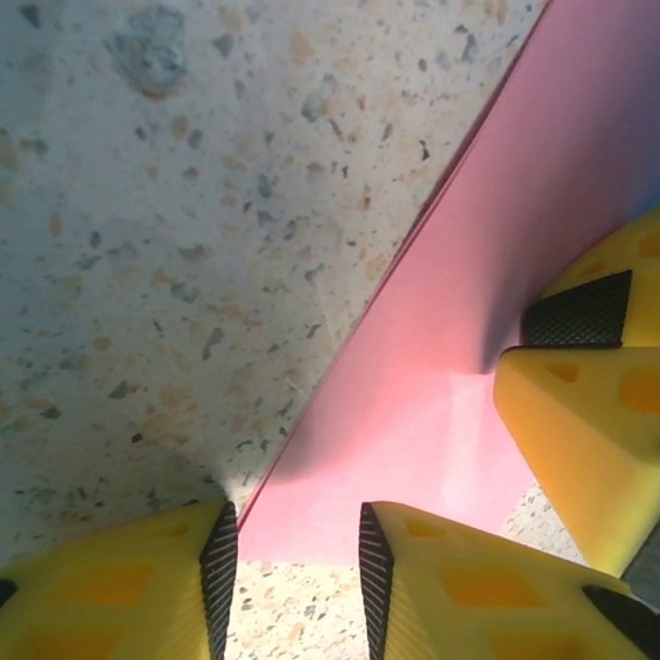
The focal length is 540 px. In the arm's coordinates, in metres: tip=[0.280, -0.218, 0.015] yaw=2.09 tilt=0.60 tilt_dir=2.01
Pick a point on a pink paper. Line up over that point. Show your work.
Pink paper: at (607, 124)
Going straight down, the gripper lands at: (276, 500)
Error right in the image ≈ 0.076 m
Error up in the image ≈ 0.059 m
Image right, in the arm's axes = (cos(yaw), sin(yaw)) = (cos(2.09), sin(2.09)) = (-0.496, 0.868)
Image up, in the arm's axes = (-sin(yaw), cos(yaw)) = (-0.868, -0.496)
Move = error right * image right + error up * image up = 0.076 * (-0.496, 0.868) + 0.059 * (-0.868, -0.496) = (-0.089, 0.037) m
Target = tip + move = (0.280, -0.218) + (-0.089, 0.037) = (0.191, -0.181) m
Distance to move = sqrt((-0.089)^2 + 0.037^2) = 0.096 m
Lined up already (within 0.02 m)? 0.096 >= 0.02, so no
